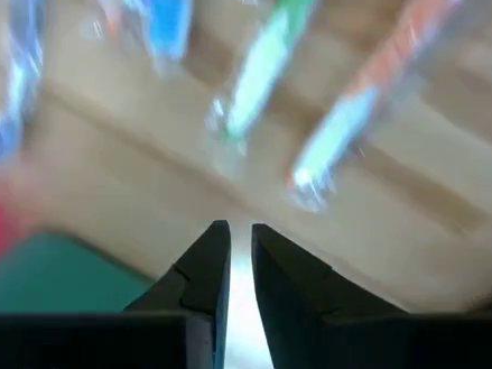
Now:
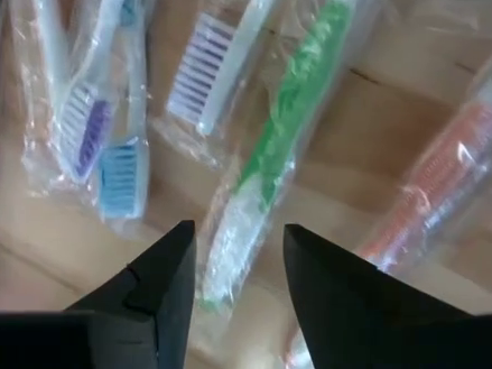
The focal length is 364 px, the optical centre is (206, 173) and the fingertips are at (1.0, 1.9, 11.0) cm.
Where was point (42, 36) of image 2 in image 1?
out of view
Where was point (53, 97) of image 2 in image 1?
out of view
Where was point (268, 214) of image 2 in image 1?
[286, 57]
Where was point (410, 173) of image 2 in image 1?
[405, 12]
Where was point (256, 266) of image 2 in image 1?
[270, 102]
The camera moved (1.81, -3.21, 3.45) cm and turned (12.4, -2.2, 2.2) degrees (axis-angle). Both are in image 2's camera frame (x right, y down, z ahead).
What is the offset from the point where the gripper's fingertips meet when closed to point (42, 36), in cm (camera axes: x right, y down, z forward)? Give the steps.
Match in image 1: out of view, so can't triangulate
Estimated depth ≈ 11.3 cm
Right of the camera = (x − centre x) × depth ÷ focal length = (42 − 206) × 11.3 ÷ 364 = -5.1 cm
Down from the camera = (y − centre y) × depth ÷ focal length = (36 − 173) × 11.3 ÷ 364 = -4.3 cm
From the fingertips = (right, down, depth) − fingertips = (-5.1, -4.3, 11.3) − (1.0, 1.9, 11.0) = (-6.1, -6.2, 0.3) cm
Between the fingers? no
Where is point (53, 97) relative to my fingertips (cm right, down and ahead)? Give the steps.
Match in image 1: out of view, so can't triangulate
Estimated depth ≈ 11.7 cm
Right of the camera = (x − centre x) × depth ÷ focal length = (53 − 206) × 11.7 ÷ 364 = -4.9 cm
Down from the camera = (y − centre y) × depth ÷ focal length = (97 − 173) × 11.7 ÷ 364 = -2.4 cm
From the fingertips = (right, down, depth) − fingertips = (-4.9, -2.4, 11.7) − (1.0, 1.9, 11.0) = (-5.9, -4.3, 0.7) cm
Between the fingers? no
